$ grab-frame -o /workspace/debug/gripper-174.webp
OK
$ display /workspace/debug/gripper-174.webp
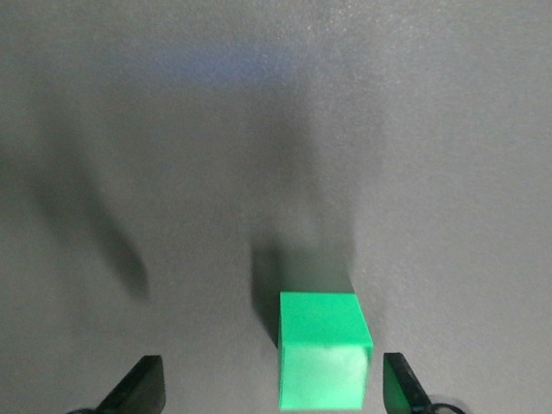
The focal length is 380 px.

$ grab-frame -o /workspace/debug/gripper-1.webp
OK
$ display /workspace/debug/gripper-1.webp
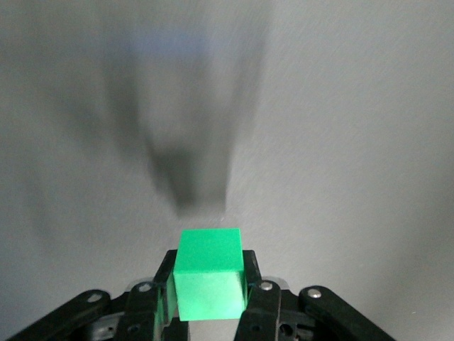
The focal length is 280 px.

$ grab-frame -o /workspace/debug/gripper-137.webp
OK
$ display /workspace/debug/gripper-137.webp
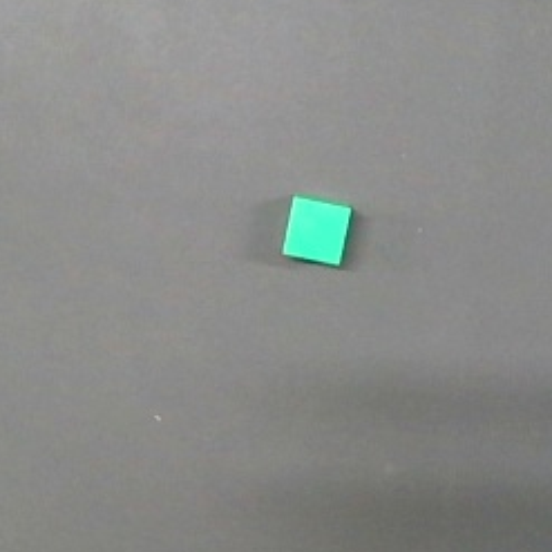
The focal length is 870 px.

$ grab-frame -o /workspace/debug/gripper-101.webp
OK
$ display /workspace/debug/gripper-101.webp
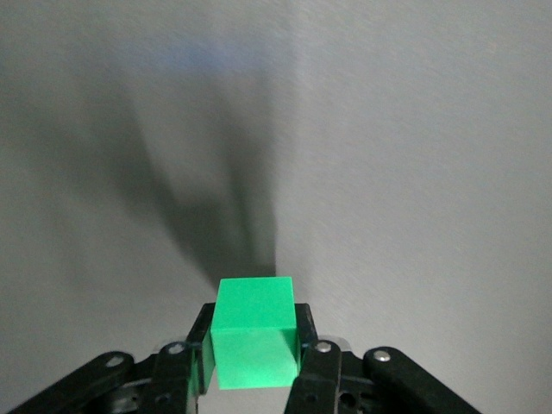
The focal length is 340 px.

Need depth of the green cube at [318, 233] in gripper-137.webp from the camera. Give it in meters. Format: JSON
{"value_m": 0.521}
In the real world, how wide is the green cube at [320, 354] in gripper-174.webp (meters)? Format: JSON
{"value_m": 0.035}
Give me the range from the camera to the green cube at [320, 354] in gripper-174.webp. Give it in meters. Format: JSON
{"value_m": 0.141}
